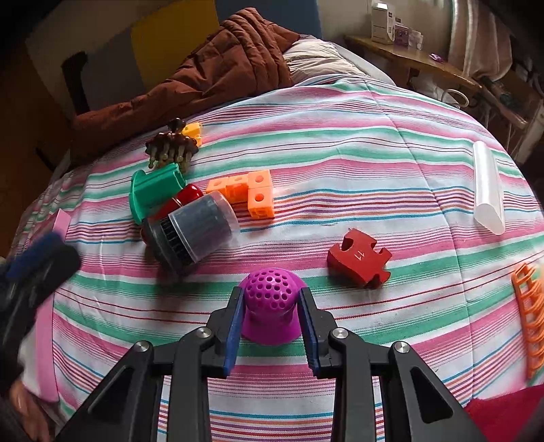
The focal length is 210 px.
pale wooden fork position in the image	no pale wooden fork in this image
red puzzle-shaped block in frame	yep
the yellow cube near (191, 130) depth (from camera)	23 cm
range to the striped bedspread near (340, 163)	20 cm
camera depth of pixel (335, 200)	18 cm
